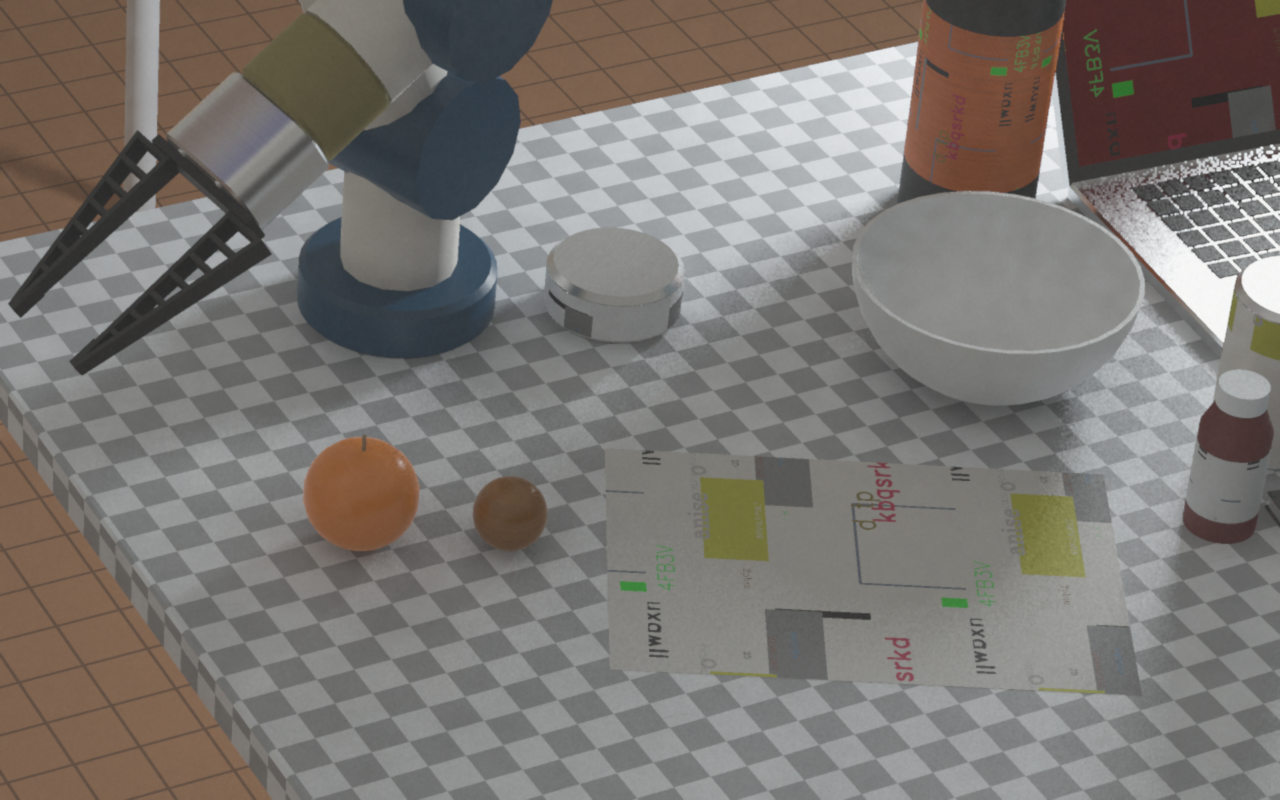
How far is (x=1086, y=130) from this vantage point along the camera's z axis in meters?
2.976

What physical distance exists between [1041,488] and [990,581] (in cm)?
10.1

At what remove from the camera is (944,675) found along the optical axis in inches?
100.72

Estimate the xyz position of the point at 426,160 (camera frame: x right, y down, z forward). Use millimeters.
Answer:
(-125, -140, 2685)

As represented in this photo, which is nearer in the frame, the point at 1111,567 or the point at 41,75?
the point at 1111,567

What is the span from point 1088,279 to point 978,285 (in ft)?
0.230

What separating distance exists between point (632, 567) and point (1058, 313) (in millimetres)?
374

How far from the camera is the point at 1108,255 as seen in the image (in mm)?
2819

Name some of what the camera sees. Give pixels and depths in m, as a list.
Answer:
- can (614, 285): 2.792 m
- bowl (995, 294): 2.853 m

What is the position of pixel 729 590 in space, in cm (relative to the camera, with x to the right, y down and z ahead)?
(5.1, 10.8, 260.7)

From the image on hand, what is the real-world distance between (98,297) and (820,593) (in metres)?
0.502

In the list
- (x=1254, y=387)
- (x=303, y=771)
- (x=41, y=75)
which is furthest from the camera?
(x=41, y=75)

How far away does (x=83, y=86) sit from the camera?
4214 mm

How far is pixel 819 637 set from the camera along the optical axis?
257.8cm

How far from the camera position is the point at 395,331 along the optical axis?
2755 mm

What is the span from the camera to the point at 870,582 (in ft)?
8.608

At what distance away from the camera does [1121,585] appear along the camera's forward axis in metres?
2.640

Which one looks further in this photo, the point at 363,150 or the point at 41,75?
the point at 41,75
